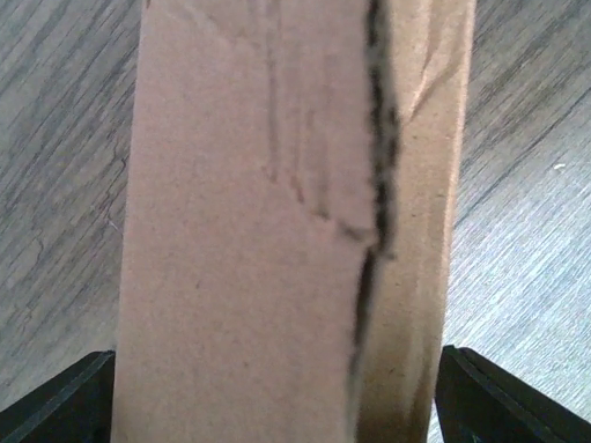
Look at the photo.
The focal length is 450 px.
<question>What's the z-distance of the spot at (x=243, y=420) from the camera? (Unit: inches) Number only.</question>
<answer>2.7</answer>
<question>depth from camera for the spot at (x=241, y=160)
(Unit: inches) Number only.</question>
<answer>2.6</answer>
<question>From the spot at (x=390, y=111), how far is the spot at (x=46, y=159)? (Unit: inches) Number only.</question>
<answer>5.8</answer>
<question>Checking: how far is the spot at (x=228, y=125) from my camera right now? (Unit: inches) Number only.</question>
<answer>2.6</answer>
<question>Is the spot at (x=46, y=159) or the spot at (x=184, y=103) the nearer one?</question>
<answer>spot at (x=184, y=103)</answer>
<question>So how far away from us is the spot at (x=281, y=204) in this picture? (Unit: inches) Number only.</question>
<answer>2.5</answer>
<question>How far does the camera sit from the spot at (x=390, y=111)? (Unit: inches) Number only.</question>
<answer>2.4</answer>
